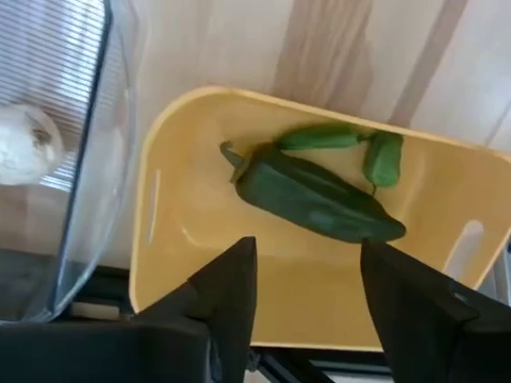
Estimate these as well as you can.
Prompt: Would the dark green pepper @ (285, 184) have to shift left in the image to move horizontally toward the white garlic @ (11, 143)? Format: JSON
Response: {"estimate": "yes"}

Prompt: Cutting a strip off one side of this photo to lose the white garlic @ (11, 143) but keep the dark green pepper @ (285, 184), which side should I cut, right or left? Format: JSON
Response: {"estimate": "left"}

